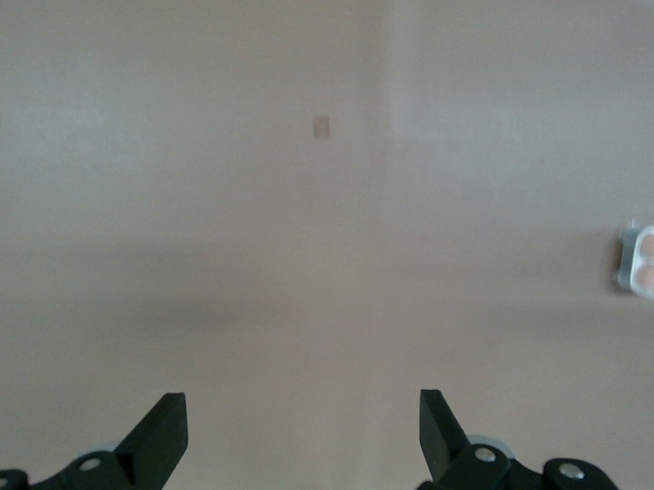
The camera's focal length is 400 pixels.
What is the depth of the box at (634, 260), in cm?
64.4
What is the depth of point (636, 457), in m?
0.682
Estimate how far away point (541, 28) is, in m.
0.550
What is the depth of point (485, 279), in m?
0.618
